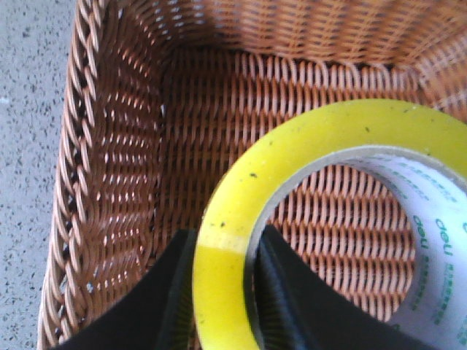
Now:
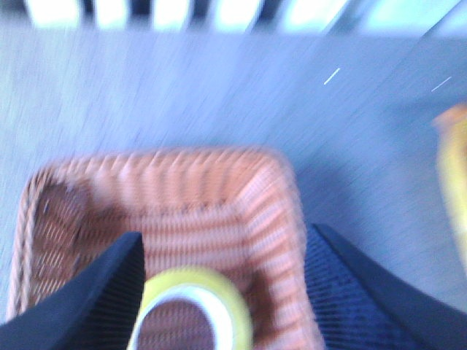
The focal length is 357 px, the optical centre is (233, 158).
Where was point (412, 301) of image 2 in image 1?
on the gripper
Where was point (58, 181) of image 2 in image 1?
out of view
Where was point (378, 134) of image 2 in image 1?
out of view
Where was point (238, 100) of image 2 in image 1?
out of view
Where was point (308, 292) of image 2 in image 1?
on the gripper
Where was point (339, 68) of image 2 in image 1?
out of view
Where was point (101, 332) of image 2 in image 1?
on the gripper
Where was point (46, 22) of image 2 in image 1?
out of view
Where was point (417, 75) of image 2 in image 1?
out of view
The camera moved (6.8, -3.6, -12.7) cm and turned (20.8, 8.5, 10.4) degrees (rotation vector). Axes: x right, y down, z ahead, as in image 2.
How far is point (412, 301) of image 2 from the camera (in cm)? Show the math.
Match in image 1: it moves with the camera, so can't triangulate
Depth by eye ≈ 6.7 cm
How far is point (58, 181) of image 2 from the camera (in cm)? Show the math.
Match in image 1: out of view, so can't triangulate
Depth by eye ≈ 32.3 cm
